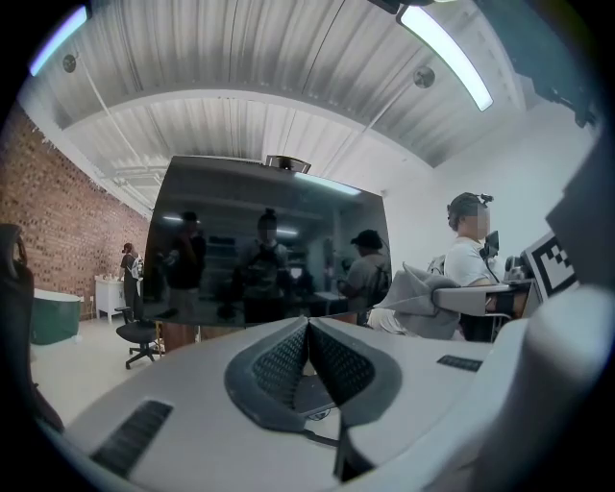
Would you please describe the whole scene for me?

This is a wide, fisheye view of a bright room with a ribbed white ceiling, strip lights and a brick wall on the left. A large dark screen stands in the middle, reflecting several people, and a person wearing headgear is on the right near some grey fabric. Dark gripper jaws are in the foreground, and another person stands in the background on the left near an office chair and a green tub.

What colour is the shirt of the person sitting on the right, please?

White

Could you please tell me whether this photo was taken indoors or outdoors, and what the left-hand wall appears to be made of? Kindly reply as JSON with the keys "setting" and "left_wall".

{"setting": "indoors", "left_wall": "brick"}

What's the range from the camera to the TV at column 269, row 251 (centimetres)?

61.2 centimeters

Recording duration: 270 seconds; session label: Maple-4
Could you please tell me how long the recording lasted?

The recording lasted 270 seconds.

